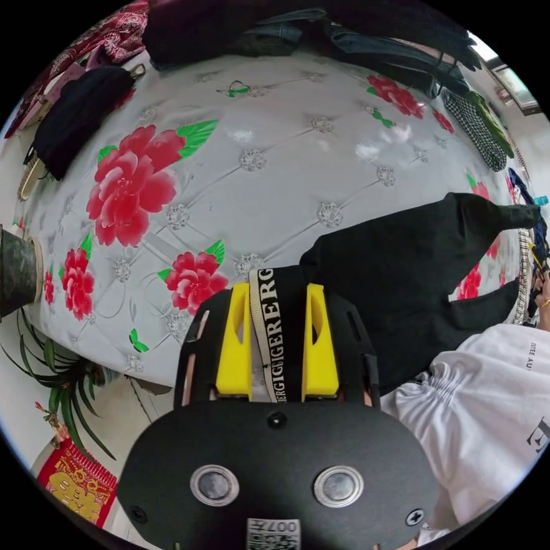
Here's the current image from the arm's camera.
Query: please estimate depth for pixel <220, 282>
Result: about 7in
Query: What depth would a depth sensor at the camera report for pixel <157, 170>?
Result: about 7in
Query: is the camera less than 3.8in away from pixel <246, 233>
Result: no
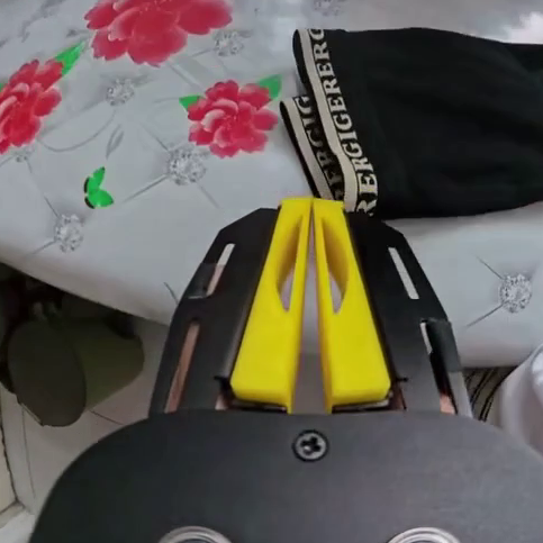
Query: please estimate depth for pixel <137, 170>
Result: about 9in
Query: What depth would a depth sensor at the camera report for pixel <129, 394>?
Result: about 38in
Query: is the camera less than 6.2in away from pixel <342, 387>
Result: yes
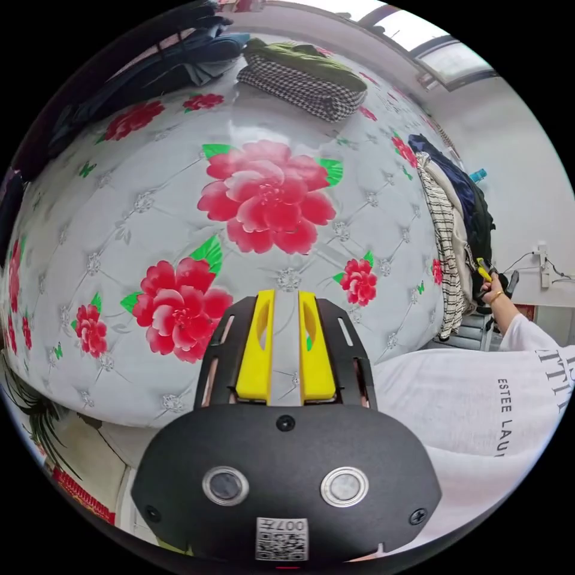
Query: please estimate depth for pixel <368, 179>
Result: about 10in
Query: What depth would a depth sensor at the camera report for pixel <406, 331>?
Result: about 11in
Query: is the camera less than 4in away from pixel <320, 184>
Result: no
